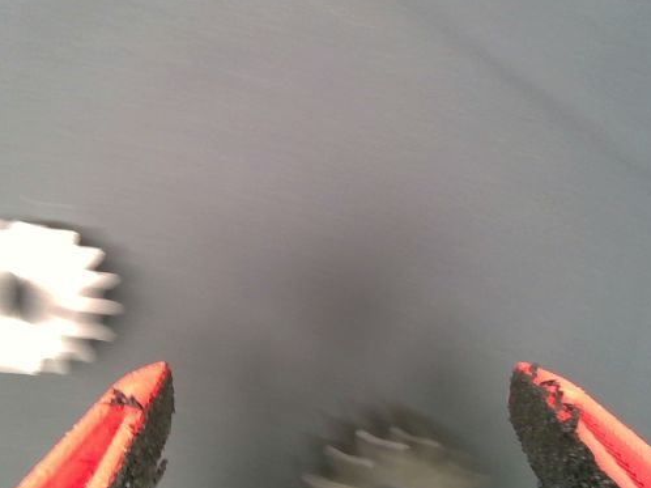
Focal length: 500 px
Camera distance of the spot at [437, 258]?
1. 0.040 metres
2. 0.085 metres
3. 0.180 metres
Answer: 3.
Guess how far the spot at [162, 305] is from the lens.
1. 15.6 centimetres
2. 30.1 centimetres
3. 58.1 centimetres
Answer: 1.
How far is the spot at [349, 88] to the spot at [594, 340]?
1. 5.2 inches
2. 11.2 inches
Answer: 1.
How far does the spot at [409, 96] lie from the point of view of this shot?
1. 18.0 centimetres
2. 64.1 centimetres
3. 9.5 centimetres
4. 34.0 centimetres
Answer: 1.
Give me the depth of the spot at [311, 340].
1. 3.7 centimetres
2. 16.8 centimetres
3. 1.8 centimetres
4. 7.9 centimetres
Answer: 2.
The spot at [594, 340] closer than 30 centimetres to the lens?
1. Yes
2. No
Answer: 1.
